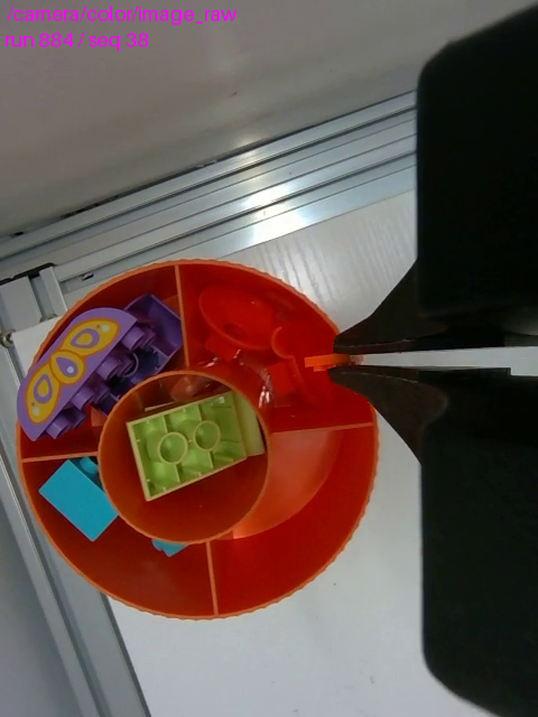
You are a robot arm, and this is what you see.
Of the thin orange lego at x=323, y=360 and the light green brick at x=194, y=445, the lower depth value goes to the thin orange lego.
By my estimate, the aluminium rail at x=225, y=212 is 28 centimetres from the camera.
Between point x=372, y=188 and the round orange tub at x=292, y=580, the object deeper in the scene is point x=372, y=188.
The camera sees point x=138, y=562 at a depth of 20 centimetres.
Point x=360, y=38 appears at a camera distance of 22 centimetres.
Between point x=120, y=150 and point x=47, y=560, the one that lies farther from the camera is point x=47, y=560.
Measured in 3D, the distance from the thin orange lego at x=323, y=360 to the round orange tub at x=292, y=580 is 10 centimetres.
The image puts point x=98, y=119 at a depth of 21 centimetres.
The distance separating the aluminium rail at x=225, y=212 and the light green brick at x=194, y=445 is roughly 16 centimetres.
